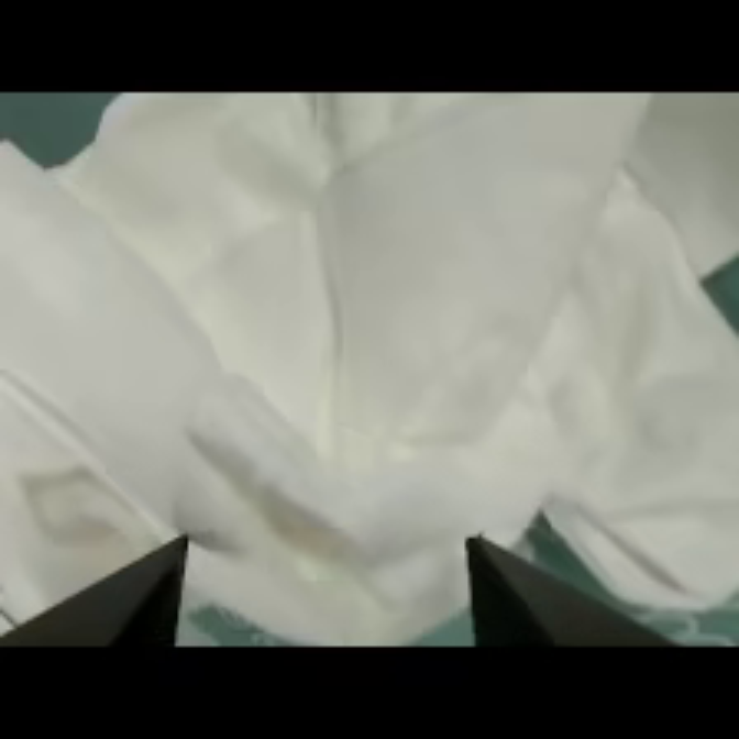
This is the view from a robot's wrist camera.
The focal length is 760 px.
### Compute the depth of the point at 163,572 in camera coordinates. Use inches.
6.7in

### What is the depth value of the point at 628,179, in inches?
8.7in

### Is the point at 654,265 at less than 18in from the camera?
yes

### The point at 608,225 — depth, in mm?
229mm

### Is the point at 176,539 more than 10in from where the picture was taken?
no

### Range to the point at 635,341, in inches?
9.1in

